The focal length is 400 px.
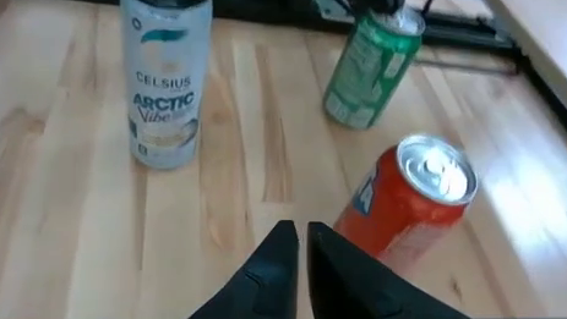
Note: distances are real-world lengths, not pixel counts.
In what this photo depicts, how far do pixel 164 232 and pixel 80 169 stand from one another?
0.093 m

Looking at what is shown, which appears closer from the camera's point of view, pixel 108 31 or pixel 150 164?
pixel 150 164

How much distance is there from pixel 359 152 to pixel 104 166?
9.74 inches

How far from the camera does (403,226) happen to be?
0.813ft

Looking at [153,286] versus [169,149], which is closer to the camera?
[153,286]

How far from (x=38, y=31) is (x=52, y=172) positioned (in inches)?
7.82

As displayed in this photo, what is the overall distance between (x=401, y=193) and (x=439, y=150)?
0.045m

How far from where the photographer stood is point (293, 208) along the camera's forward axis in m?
0.353

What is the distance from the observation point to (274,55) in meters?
0.496

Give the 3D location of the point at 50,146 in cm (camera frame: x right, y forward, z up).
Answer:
(-19.9, 33.3, 1.1)

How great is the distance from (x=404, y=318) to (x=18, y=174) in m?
0.340

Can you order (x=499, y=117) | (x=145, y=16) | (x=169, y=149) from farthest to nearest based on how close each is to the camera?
(x=499, y=117)
(x=169, y=149)
(x=145, y=16)

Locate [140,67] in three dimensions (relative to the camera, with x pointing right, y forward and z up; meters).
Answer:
(-0.095, 0.262, 0.060)

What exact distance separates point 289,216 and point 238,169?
66 millimetres

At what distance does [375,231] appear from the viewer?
26.6 centimetres

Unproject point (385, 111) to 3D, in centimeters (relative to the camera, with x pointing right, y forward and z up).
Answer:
(11.9, 47.5, 5.6)

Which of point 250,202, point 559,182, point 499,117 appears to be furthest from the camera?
point 499,117

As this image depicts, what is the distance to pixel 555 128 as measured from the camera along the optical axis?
543mm

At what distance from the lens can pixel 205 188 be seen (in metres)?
0.344

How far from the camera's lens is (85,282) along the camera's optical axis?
0.269 meters

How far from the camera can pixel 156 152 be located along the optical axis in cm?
32.3

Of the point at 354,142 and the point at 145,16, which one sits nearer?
the point at 145,16

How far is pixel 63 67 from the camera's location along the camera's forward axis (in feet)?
1.304
